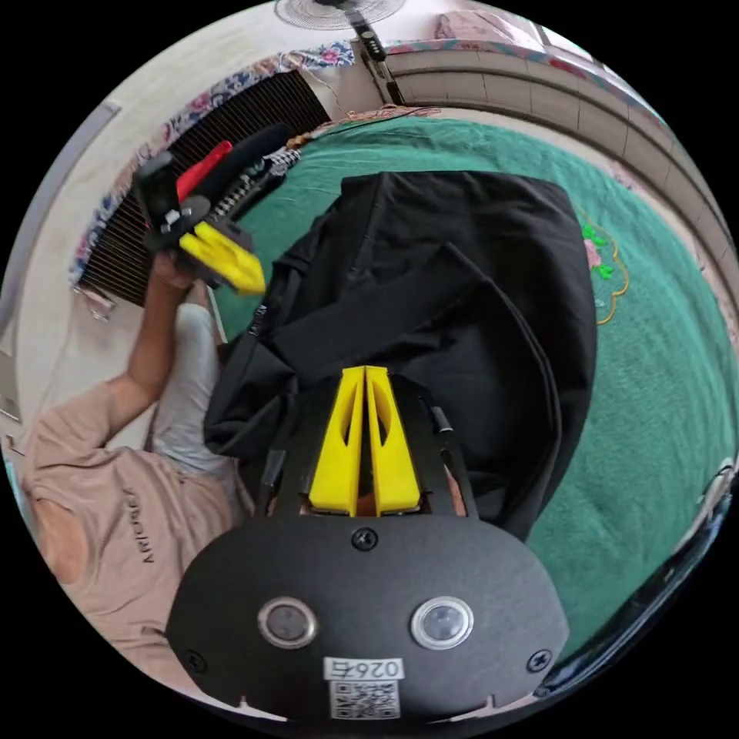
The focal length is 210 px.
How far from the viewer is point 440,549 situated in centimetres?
4.2

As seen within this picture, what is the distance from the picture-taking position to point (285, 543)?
0.142 feet

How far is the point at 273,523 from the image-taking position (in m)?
0.048

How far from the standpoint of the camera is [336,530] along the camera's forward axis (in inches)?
1.86

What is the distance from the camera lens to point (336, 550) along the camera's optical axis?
43mm

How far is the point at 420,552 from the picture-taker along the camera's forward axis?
0.136 ft

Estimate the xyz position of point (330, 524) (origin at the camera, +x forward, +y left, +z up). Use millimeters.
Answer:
(48, 10, -39)

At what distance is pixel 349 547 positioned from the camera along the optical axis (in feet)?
0.142

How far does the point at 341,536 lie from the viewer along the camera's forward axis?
0.046 meters

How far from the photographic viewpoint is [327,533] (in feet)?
0.152
